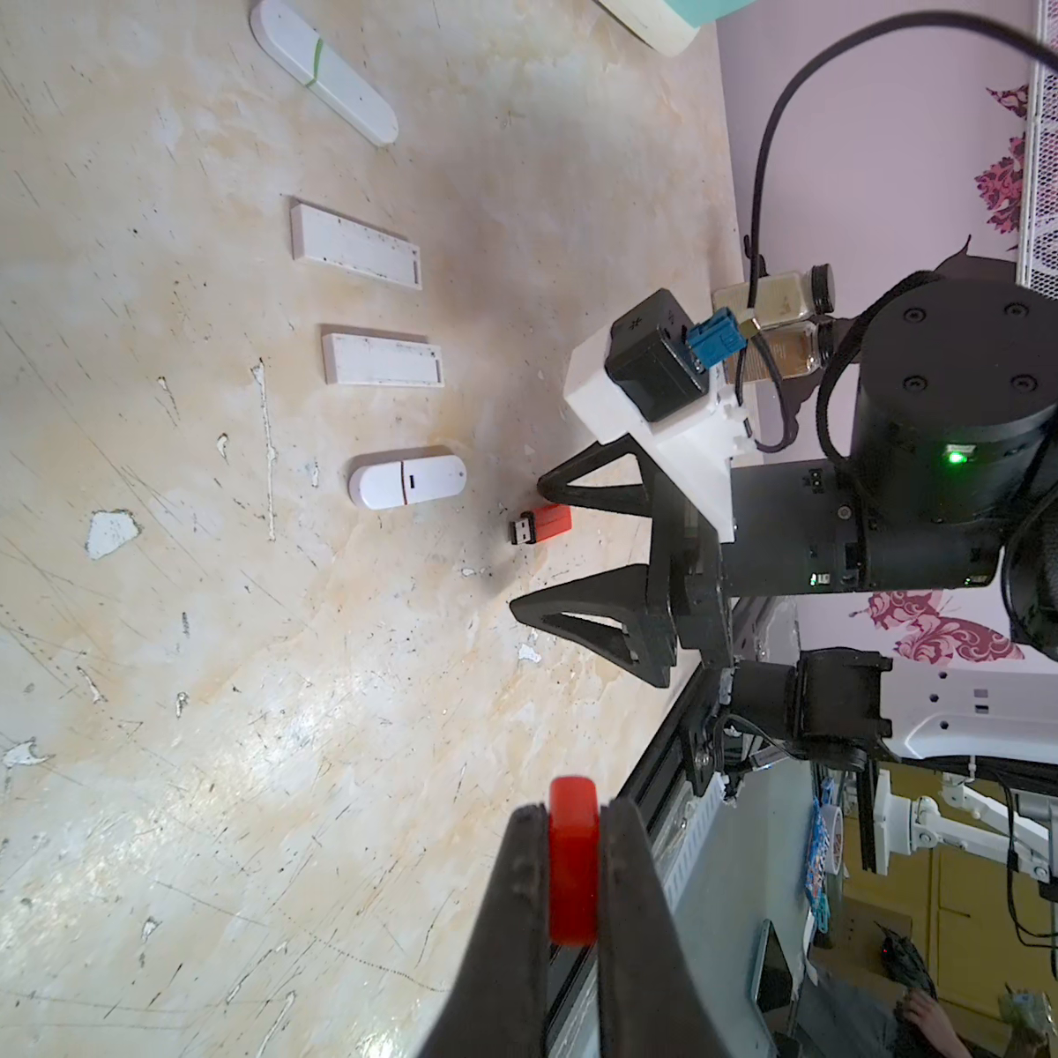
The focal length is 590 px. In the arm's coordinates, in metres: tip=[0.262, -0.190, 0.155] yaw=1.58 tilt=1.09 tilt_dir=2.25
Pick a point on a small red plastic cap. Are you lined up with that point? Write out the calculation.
Small red plastic cap: at (571, 802)
Spot straight below the gripper: (160, 724)
Offset right in the picture ≈ -0.006 m (as if seen from straight overhead; perspective puts the point's pixel right of the landing spot)
Offset up in the picture ≈ 0.008 m (as if seen from straight overhead; perspective puts the point's pixel below the landing spot)
Picture right, in the arm's axes = (cos(yaw), sin(yaw)) = (cos(1.58), sin(1.58)) = (-0.009, 1.000)
Picture up, in the arm's axes = (-sin(yaw), cos(yaw)) = (-1.000, -0.009)
Move = offset right * picture right + offset up * picture up = -0.006 * (-0.009, 1.000) + 0.008 * (-1.000, -0.009) = (-0.008, -0.006) m
New position = tip + move = (0.262, -0.190) + (-0.008, -0.006) = (0.254, -0.196) m
Length of the move = sqrt((-0.008)^2 + (-0.006)^2) = 0.010 m
Lined up (within 0.02 m)? 0.010 < 0.02, so yes
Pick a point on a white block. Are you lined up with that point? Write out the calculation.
White block: at (331, 240)
Spot straight below the gripper: (160, 724)
Offset right in the picture ≈ 0.039 m
Offset up in the picture ≈ 0.157 m
Picture right, in the arm's axes = (cos(yaw), sin(yaw)) = (cos(1.58), sin(1.58)) = (-0.009, 1.000)
Picture up, in the arm's axes = (-sin(yaw), cos(yaw)) = (-1.000, -0.009)
Move = offset right * picture right + offset up * picture up = 0.039 * (-0.009, 1.000) + 0.157 * (-1.000, -0.009) = (-0.157, 0.038) m
New position = tip + move = (0.262, -0.190) + (-0.157, 0.038) = (0.105, -0.152) m
Length of the move = sqrt((-0.157)^2 + 0.038^2) = 0.162 m
Lined up (within 0.02 m)? 0.162 >= 0.02, so no
